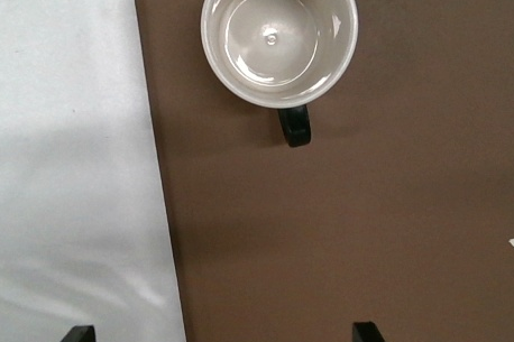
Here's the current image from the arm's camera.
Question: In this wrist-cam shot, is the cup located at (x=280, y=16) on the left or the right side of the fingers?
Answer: right

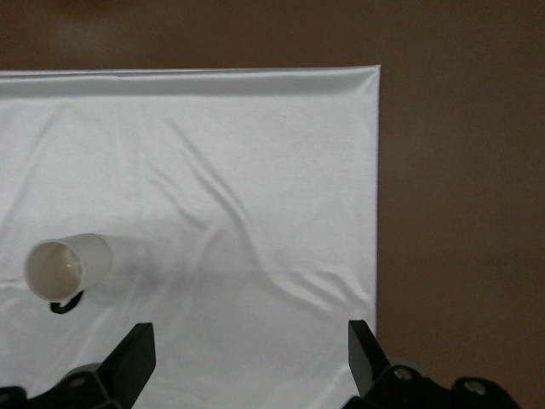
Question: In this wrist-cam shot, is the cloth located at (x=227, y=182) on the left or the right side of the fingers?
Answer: left

